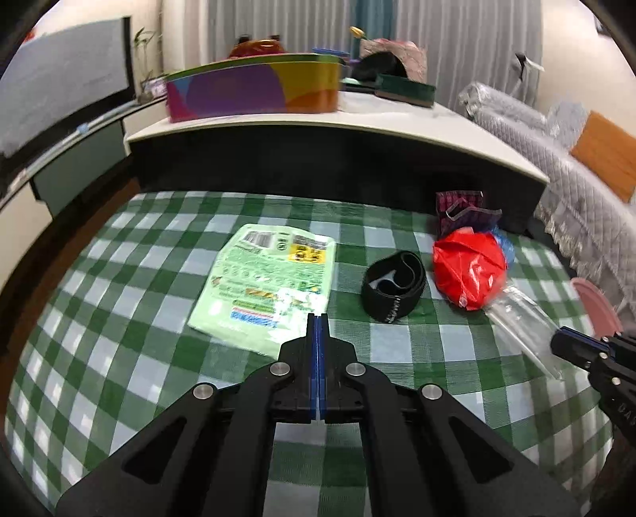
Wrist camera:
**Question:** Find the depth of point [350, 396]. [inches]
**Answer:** About 2.8 in

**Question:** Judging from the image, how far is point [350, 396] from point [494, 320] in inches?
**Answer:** About 7.3 in

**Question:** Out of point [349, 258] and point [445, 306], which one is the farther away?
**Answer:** Point [349, 258]

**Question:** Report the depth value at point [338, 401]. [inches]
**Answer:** About 2.7 in

